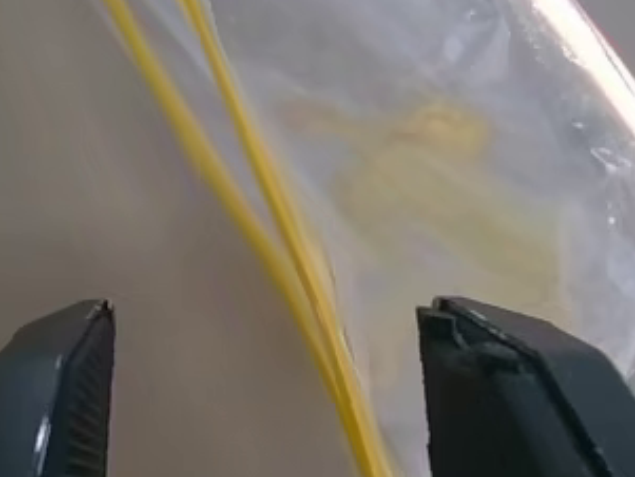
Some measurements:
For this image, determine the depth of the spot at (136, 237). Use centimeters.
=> Around 14.3 cm.
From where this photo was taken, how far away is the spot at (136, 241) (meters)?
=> About 0.142 m.
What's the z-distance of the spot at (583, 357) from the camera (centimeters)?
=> 7.8 cm from the camera.
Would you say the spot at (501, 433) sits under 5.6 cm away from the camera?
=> No
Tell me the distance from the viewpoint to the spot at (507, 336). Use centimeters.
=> It's 8.3 cm away.
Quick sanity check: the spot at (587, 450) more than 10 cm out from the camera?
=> No
